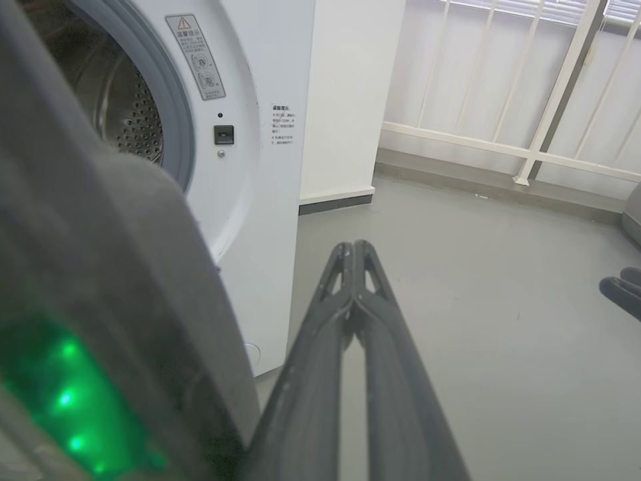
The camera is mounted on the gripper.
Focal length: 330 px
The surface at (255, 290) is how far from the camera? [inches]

20.6 inches

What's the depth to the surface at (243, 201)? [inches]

17.6 inches

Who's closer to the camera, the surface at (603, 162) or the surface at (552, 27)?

The surface at (552, 27)

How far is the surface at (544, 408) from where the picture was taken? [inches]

25.4 inches

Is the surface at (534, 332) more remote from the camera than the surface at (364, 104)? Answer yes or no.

No

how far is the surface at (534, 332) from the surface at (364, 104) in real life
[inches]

35.8 inches

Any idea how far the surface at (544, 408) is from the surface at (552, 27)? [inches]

60.8 inches

